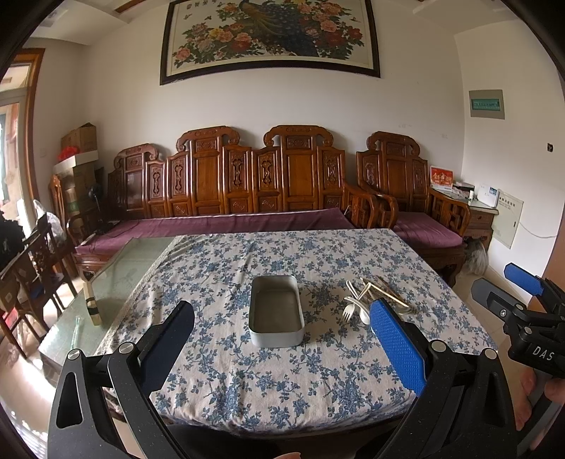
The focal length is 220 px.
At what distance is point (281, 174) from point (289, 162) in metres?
0.109

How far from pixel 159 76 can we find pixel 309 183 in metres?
1.616

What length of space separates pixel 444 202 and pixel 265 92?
1.626m

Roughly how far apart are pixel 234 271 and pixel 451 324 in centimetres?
70.7

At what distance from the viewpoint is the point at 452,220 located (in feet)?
4.213

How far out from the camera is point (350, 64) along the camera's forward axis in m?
1.239

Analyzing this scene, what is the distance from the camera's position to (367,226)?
3.719 feet

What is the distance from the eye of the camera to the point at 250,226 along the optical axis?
1.360m

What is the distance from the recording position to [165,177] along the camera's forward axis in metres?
1.534

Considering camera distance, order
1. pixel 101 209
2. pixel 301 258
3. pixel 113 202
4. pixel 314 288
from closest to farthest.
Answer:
1. pixel 314 288
2. pixel 301 258
3. pixel 101 209
4. pixel 113 202

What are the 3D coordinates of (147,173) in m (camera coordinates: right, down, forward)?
(-1.139, -0.562, 1.520)

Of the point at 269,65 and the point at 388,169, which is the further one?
the point at 388,169

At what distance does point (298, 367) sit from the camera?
1.297 feet

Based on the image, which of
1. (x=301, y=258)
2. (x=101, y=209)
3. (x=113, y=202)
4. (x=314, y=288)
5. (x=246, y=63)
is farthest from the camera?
(x=113, y=202)

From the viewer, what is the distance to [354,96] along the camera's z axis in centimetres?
137.7

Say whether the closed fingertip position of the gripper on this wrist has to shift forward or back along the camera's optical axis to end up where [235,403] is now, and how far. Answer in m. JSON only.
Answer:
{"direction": "forward", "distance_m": 0.185}

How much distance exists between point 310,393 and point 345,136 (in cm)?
167.7

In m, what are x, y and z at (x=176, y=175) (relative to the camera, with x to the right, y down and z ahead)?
(-0.841, -0.519, 1.535)

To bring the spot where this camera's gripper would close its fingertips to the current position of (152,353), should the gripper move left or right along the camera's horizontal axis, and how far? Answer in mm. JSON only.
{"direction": "left", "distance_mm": 51}

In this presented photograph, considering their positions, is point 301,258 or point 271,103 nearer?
point 301,258

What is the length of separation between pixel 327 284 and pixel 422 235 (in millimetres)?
882

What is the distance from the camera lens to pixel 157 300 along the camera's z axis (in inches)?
22.33

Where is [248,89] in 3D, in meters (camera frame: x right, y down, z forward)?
(-0.260, -1.151, 1.354)

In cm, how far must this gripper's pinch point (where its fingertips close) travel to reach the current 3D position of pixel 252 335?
34.8

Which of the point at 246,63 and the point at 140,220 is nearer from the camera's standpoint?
the point at 246,63

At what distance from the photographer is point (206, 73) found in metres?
1.256

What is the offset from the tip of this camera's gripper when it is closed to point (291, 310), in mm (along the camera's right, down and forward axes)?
(26, 149, 422)
